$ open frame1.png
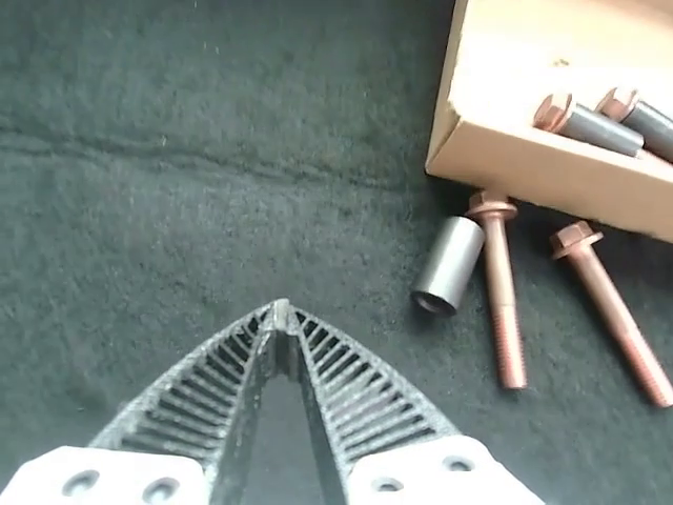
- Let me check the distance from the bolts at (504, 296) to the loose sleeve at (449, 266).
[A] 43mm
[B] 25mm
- B
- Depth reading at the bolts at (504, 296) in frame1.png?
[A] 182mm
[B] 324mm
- A
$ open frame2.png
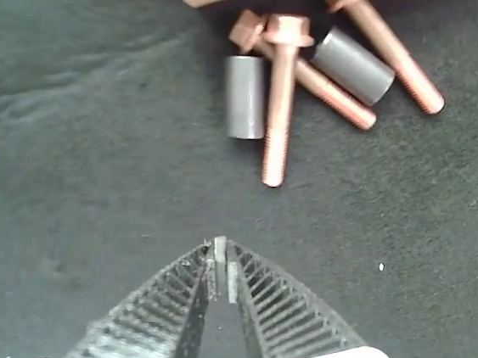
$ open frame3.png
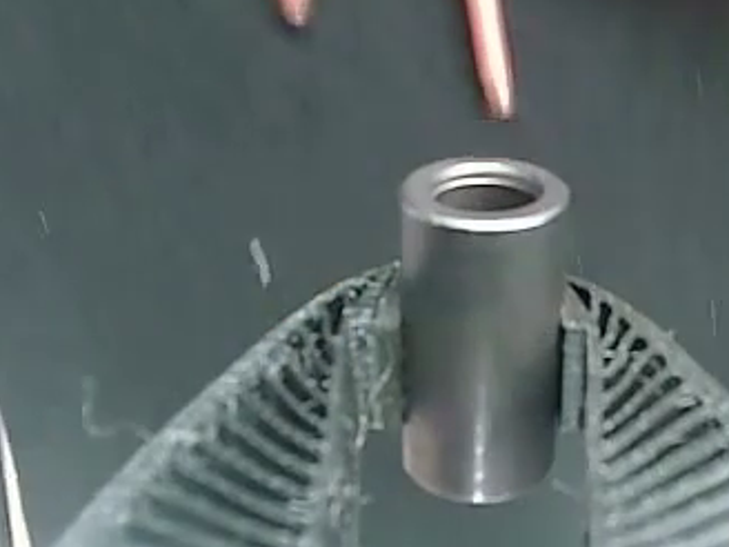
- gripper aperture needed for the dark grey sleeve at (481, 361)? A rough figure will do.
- 19mm
